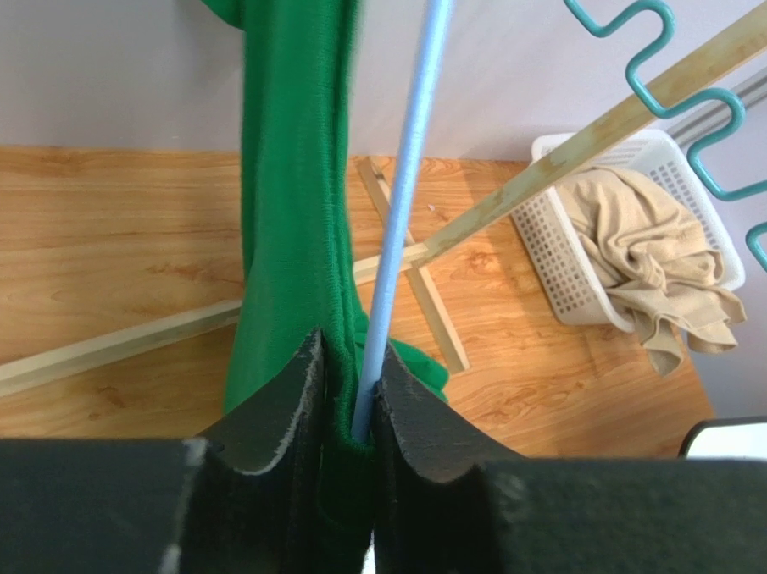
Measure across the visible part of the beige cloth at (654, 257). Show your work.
Physical span: about 26.6 cm
Endpoints: (607, 168), (705, 352)
Span in the image = sqrt((705 - 607)^2 + (352 - 168)^2) = 208 px
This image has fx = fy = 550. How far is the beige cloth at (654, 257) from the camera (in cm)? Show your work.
Distance = focal length * physical span / span in the image = 550 * 26.6 / 208 = 70.3 cm
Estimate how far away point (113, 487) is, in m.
0.03
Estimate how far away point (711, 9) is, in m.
0.58
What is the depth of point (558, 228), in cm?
67.3
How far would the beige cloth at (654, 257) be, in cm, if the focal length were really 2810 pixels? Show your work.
Distance = focal length * physical span / span in the image = 2810 * 26.6 / 208 = 359.4 cm
